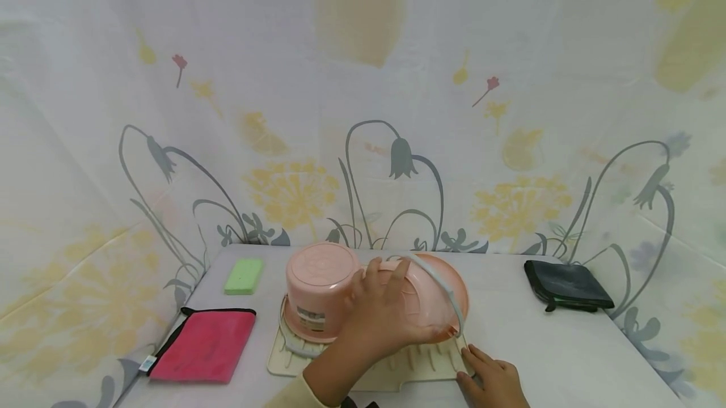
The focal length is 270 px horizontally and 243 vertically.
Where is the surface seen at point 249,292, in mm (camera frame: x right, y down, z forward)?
(-268, 237, 669)

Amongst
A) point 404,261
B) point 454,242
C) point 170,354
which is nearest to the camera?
point 404,261

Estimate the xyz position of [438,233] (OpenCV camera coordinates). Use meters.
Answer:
(0.224, 0.093, 0.786)

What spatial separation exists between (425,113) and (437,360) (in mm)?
547

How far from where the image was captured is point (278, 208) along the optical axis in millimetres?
718

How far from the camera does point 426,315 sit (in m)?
0.426

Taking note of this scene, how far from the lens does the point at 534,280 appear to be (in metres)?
0.705

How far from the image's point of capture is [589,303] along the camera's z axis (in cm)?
62.7

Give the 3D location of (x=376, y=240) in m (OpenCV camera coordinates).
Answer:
(0.047, 0.114, 0.797)

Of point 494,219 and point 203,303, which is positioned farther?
point 494,219

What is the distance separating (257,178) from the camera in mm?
659

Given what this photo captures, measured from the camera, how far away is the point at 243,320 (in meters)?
0.580

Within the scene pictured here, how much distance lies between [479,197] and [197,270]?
0.721m

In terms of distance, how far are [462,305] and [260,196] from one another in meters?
0.531

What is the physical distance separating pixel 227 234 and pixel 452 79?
72.8 cm

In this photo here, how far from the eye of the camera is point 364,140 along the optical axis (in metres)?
0.600

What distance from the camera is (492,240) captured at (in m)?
0.784

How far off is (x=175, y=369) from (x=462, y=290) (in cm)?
54.4

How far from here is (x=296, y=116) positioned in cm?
56.7

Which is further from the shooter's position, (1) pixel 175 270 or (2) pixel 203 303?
(2) pixel 203 303

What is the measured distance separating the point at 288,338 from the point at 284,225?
317 mm

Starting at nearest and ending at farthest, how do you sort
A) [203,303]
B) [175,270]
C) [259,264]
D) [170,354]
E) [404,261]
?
[404,261]
[170,354]
[175,270]
[203,303]
[259,264]
